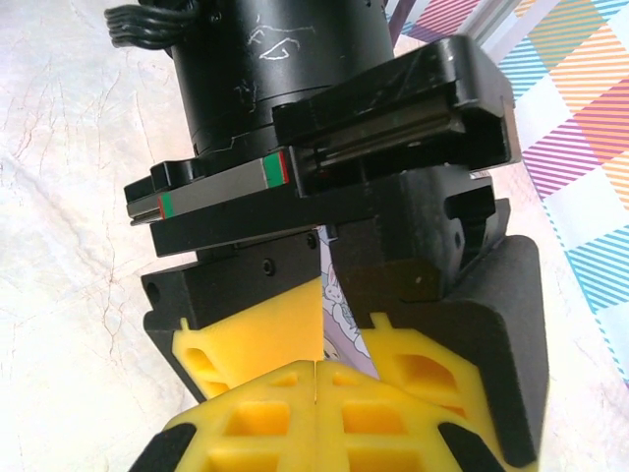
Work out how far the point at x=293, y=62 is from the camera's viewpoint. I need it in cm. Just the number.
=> 8.0
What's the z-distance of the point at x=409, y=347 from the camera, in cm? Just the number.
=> 6.9
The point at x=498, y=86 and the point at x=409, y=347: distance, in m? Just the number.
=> 0.048
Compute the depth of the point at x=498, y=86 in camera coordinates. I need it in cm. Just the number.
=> 6.5
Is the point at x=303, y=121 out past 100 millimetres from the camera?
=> No.
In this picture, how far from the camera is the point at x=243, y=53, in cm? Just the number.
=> 8.1
